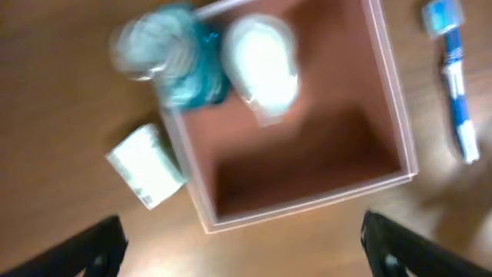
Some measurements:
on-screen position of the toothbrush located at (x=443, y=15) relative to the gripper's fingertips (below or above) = above
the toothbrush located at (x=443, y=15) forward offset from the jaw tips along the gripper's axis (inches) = 8.8
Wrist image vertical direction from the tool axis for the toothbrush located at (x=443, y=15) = up
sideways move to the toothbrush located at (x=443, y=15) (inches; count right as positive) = 8.2
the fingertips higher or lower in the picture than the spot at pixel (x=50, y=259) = higher
